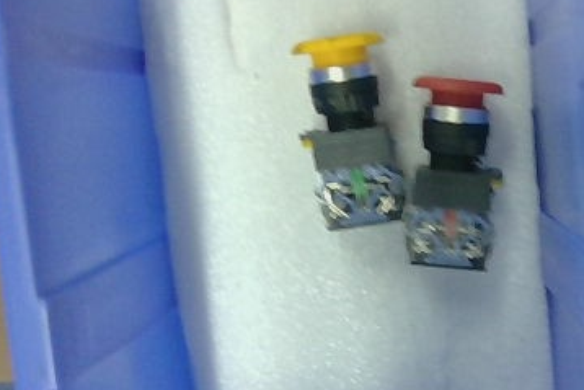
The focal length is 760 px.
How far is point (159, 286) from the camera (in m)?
0.339
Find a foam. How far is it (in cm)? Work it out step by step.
Position in the image: (354, 366)
Edge pixels: (168, 216), (535, 186)
Size in the image = sqrt((535 - 168)**2 + (216 - 186)**2) = 368 px
True size ~ 17.0 cm
Distance from the camera = focal length * true size / size in the image = 760 * 17.0 / 368 = 35.1 cm
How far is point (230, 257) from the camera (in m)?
0.348
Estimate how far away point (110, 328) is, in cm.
29.7
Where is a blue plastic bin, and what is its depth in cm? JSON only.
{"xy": [103, 385], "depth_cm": 28.9}
